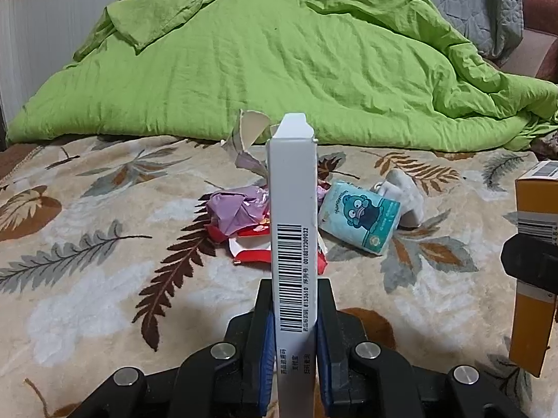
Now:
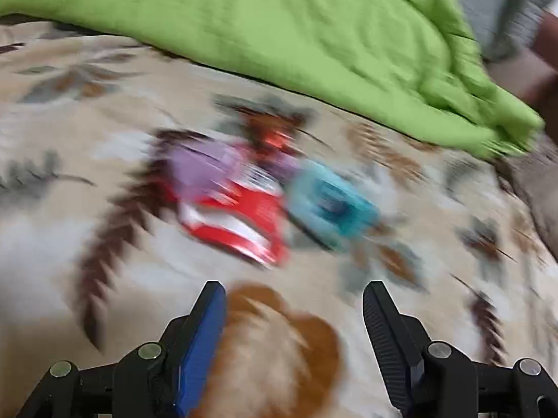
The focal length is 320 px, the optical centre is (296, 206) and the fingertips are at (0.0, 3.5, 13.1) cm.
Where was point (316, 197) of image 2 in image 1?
[342, 210]
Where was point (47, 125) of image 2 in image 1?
[110, 206]
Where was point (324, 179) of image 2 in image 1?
[346, 193]
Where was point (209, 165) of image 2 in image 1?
[245, 203]
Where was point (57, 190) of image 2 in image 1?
[123, 247]
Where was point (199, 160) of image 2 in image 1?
[235, 200]
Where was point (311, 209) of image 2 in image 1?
[341, 222]
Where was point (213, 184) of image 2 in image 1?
[251, 218]
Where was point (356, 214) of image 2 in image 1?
[382, 213]
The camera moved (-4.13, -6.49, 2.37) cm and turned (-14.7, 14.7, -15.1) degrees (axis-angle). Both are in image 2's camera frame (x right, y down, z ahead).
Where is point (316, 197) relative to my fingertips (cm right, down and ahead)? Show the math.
Same point in image 1: (342, 210)
Lens distortion: small
With the camera's turn undone = (342, 210) rotated by (14.7, -14.7, 15.1) degrees = (268, 128)
Disparity in y = 128 - 197 = -69 px
Pixels from centre = 128 - 206 = -78 px
Depth = (focal length * move down - pixels from centre * move ahead) / disparity = (320 * (-6.49) - (-78) * 2.37) / (-69) = (-2076.8 - (-184.86)) / (-69) = -1891.94 / (-69) = 27.4 cm
Right of the camera = (x - centre x) * depth / focal length = (316 - 296) * 27.4 / 320 = 1.7 cm
Down from the camera = (y - centre y) * depth / focal length = (197 - 206) * 27.4 / 320 = -0.8 cm
Offset = (right, down, depth) - fingertips = (1.7, -0.8, 27.4) - (0.0, 3.5, 13.1) = (1.7, -4.3, 14.3) cm
Between the fingers? no
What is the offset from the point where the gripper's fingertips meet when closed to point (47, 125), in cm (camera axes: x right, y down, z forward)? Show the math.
Same point in image 1: (110, 206)
Lens distortion: too large to triangulate
Depth: about 22.2 cm
Right of the camera: about -23.0 cm
Down from the camera: about -7.5 cm
Offset = (right, down, depth) - fingertips = (-23.0, -7.5, 22.2) - (0.0, 3.5, 13.1) = (-23.0, -11.0, 9.1) cm
Between the fingers? no
